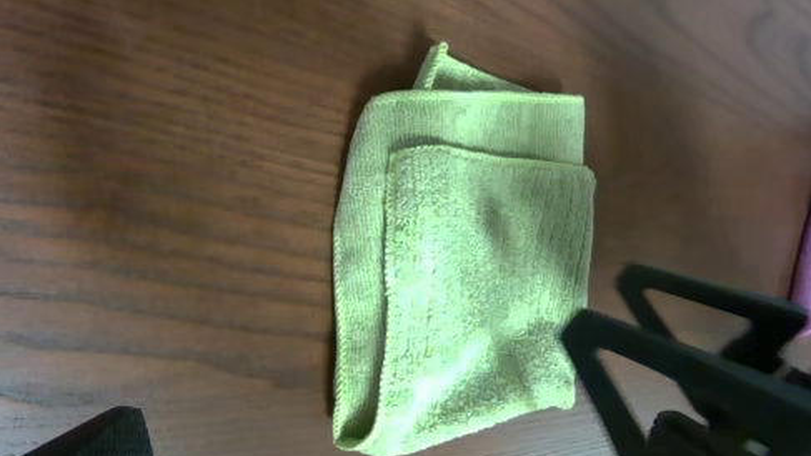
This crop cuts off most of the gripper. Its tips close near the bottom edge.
The along-axis distance from the fingertips to the cloth at pixel (465, 213) works out to 172 mm.
The left/right gap between the gripper fingers and the cloth at pixel (465, 213) measures 36 mm right.
